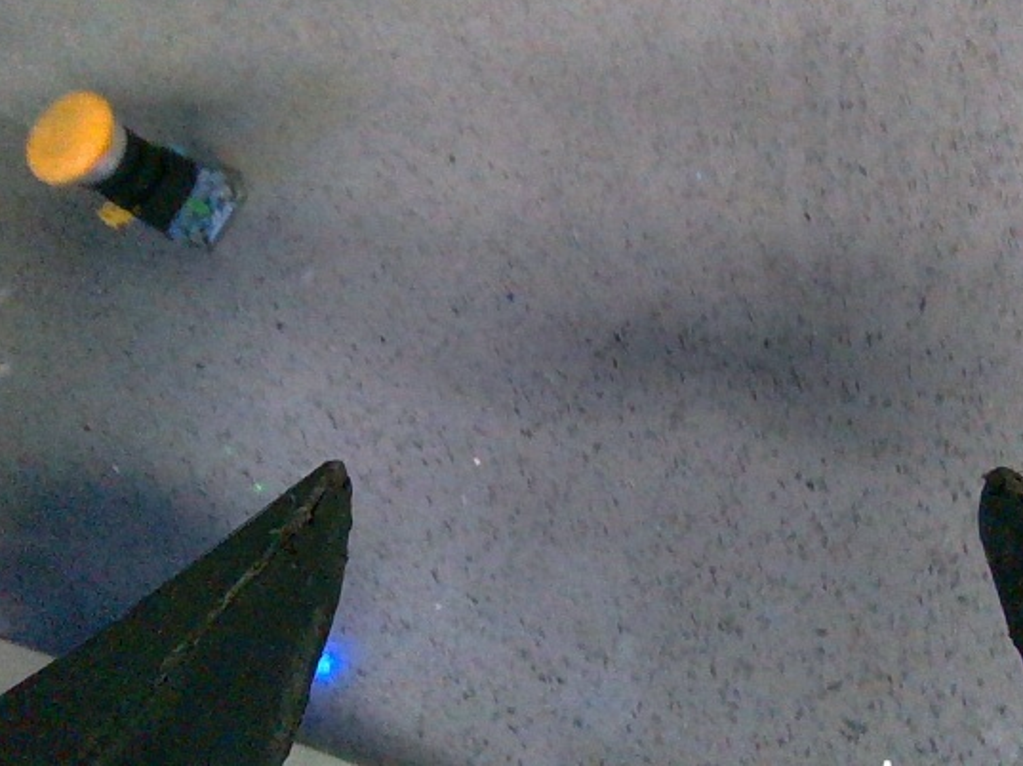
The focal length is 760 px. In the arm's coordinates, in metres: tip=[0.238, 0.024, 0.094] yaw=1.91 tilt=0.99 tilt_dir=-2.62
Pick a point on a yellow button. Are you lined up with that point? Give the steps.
Yellow button: at (71, 138)
Where the gripper would land, going straight down: (760, 595)
Gap right in the picture ≈ -0.239 m
Gap up in the picture ≈ 0.159 m
Picture right, in the arm's axes = (cos(yaw), sin(yaw)) = (cos(1.91), sin(1.91)) = (-0.333, 0.943)
Picture up, in the arm's axes = (-sin(yaw), cos(yaw)) = (-0.943, -0.333)
Move = gap right · picture right + gap up · picture up = -0.239 · (-0.333, 0.943) + 0.159 · (-0.943, -0.333) = (-0.070, -0.278) m
New position = tip + move = (0.238, 0.024) + (-0.070, -0.278) = (0.168, -0.254) m
Length of the move = √((-0.070)² + (-0.278)²) = 0.287 m
Lined up (within 0.02 m)? 0.287 ≥ 0.02, so no
